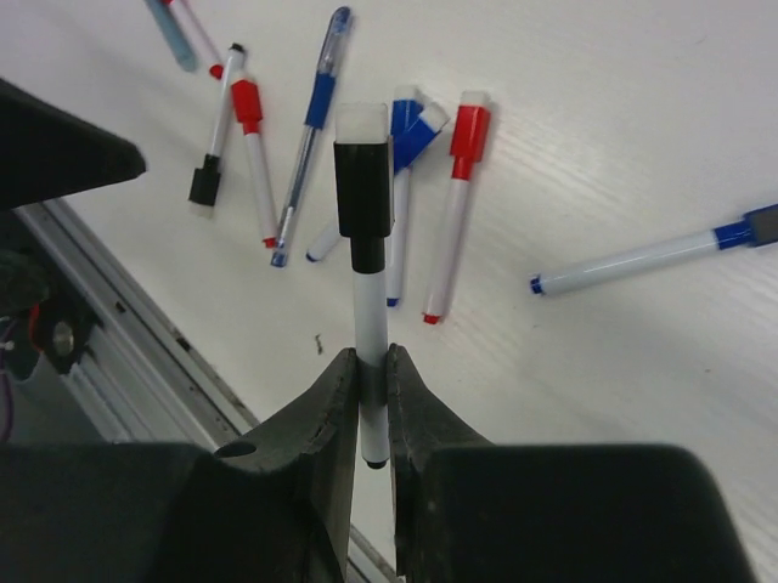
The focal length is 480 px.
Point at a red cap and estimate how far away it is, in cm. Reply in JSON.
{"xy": [471, 128], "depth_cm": 21.8}
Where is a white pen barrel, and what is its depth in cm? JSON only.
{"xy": [695, 245], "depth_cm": 18.2}
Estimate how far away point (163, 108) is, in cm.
34.6
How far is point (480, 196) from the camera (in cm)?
22.8
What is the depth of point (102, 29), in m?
0.380
